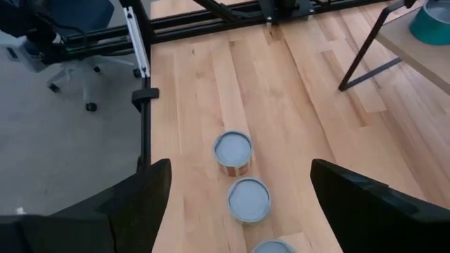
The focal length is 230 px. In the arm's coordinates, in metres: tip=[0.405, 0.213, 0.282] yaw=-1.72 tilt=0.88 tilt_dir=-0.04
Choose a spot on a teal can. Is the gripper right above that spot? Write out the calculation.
Teal can: at (430, 24)
Spot straight below the gripper: (253, 229)
Error right in the image: about 0.255 m
Error up in the image: about 0.235 m
Image right, in the arm's axes = (cos(yaw), sin(yaw)) = (cos(-1.72), sin(-1.72)) = (-0.149, -0.989)
Image up, in the arm's axes = (-sin(yaw), cos(yaw)) = (0.989, -0.149)
Move = error right * image right + error up * image up = 0.255 * (-0.149, -0.989) + 0.235 * (0.989, -0.149) = (0.194, -0.287) m
Goal = tip + move = (0.405, 0.213) + (0.194, -0.287) = (0.599, -0.074) m
Length of the move = sqrt(0.194^2 + (-0.287)^2) = 0.346 m
Lined up (within 0.02 m)? 0.346 >= 0.02, so no
